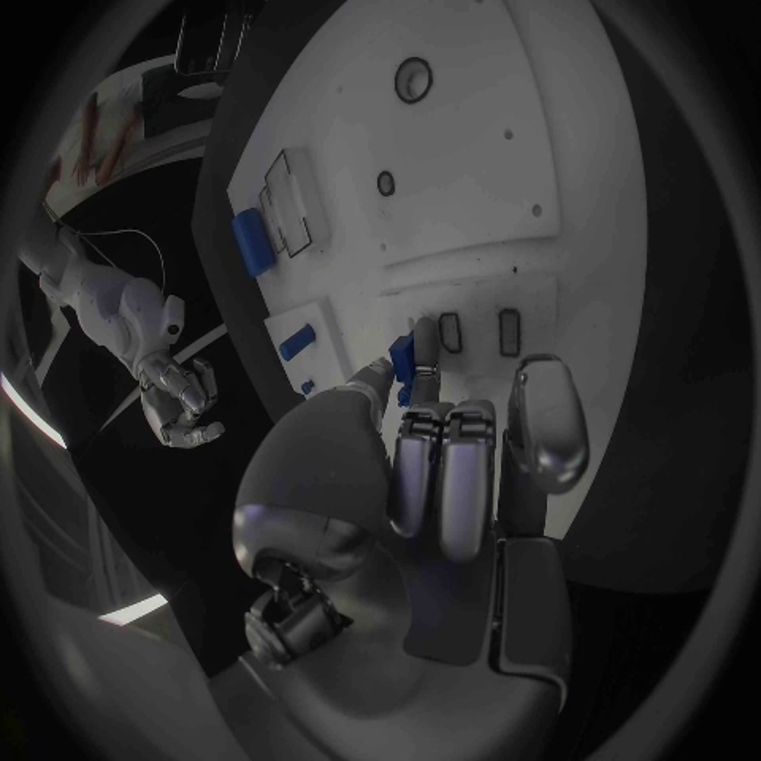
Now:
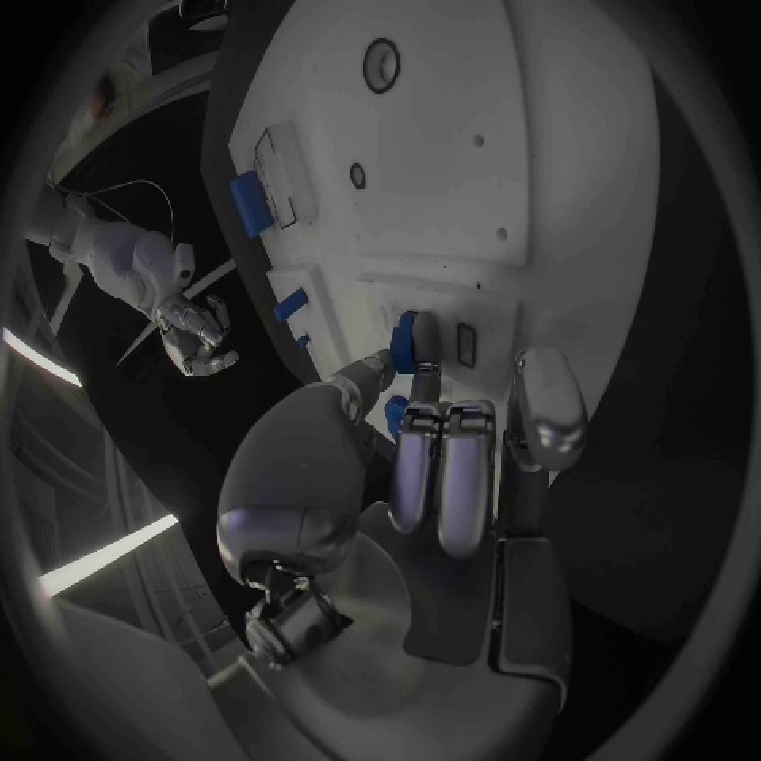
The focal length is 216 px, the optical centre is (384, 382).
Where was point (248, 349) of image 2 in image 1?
[237, 419]
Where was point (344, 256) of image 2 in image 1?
[361, 277]
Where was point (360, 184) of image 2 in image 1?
[388, 191]
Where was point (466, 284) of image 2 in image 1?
[502, 271]
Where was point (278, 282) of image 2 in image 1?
[278, 328]
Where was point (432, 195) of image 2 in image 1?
[467, 187]
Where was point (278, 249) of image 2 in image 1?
[278, 291]
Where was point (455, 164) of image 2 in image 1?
[488, 156]
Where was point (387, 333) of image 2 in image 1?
hidden
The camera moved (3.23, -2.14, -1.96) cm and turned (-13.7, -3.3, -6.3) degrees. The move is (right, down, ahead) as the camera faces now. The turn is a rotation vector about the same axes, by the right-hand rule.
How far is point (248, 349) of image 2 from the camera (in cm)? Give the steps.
Same point in image 1: (237, 419)
Lens distortion: too large to triangulate
Depth ≈ 96.1 cm
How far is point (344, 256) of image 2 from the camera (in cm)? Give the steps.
Same point in image 1: (361, 277)
Lens distortion: too large to triangulate
Depth ≈ 16.0 cm
